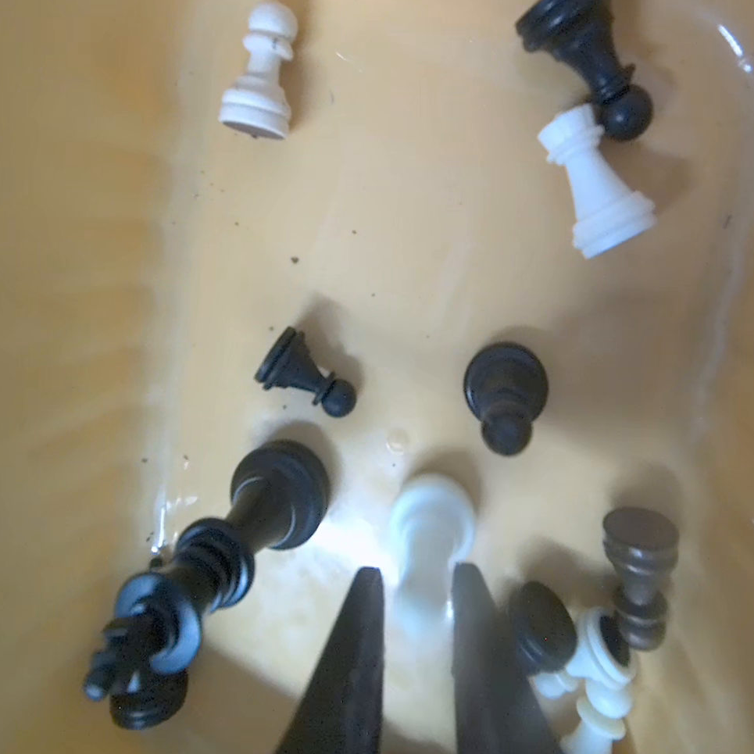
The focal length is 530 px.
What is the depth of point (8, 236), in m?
0.099
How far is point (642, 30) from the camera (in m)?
0.113
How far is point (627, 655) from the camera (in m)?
0.123
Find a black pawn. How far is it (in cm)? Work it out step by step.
Pixel: (289, 367)
Endpoints: (269, 350), (352, 409)
Size in the image = √((352 − 269)² + (409 − 350)²) = 102 px
True size ≈ 2.5 cm
Distance from the camera = focal length × true size ÷ size in the image = 530 × 2.5 ÷ 102 = 13.0 cm
